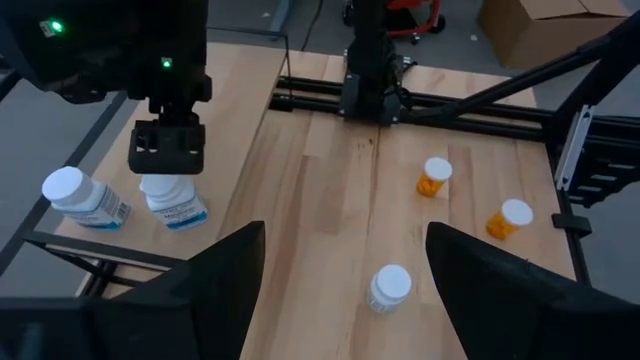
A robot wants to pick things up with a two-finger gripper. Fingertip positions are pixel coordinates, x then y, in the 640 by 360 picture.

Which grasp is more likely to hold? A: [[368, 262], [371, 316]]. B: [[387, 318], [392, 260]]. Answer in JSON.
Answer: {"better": "B", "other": "slips"}

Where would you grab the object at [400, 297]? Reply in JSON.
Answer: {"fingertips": [[369, 272], [409, 305]]}

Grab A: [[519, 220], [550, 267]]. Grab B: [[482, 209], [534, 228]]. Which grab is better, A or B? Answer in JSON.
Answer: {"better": "B", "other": "finger_hits_object"}

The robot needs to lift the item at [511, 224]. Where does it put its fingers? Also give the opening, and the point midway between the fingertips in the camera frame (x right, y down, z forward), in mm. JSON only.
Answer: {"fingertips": [[492, 205], [524, 235]], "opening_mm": 65, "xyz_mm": [302, 60, 523]}

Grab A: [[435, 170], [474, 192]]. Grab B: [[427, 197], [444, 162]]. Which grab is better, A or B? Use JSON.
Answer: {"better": "B", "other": "finger_hits_object"}

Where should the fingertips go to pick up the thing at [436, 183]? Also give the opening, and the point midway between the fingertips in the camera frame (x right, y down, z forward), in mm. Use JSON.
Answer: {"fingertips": [[416, 169], [450, 186]], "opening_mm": 65, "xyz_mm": [194, -9, 565]}

